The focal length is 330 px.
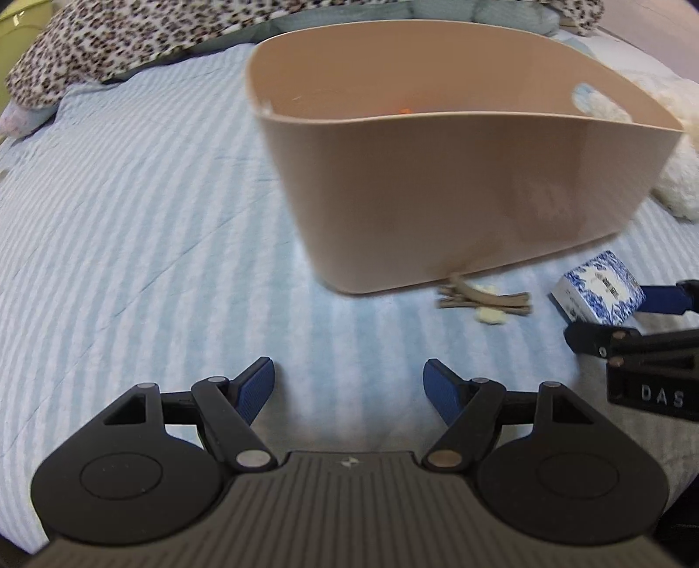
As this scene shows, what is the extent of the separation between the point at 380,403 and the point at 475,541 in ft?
0.380

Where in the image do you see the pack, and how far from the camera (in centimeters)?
(599, 288), 14.9 centimeters

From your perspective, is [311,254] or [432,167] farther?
[311,254]

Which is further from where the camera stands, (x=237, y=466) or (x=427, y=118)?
(x=427, y=118)

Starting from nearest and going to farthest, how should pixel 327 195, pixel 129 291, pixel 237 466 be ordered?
pixel 237 466
pixel 327 195
pixel 129 291

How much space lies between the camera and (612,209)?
0.533ft

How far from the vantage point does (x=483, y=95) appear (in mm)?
269

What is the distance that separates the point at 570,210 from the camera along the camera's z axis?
0.489 feet

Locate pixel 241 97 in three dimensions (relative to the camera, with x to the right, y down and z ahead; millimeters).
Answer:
(-139, -236, 347)

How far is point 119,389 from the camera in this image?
15.2cm

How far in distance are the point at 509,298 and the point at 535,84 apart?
24.8 cm

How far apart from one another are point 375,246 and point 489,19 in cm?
74.8

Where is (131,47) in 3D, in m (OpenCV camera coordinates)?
(-0.468, -0.506, 0.434)

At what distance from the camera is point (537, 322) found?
6.74 inches

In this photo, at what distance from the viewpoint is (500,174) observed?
0.116 metres

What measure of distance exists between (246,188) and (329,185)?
153mm

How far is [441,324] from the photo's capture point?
0.569ft

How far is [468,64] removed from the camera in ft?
0.796
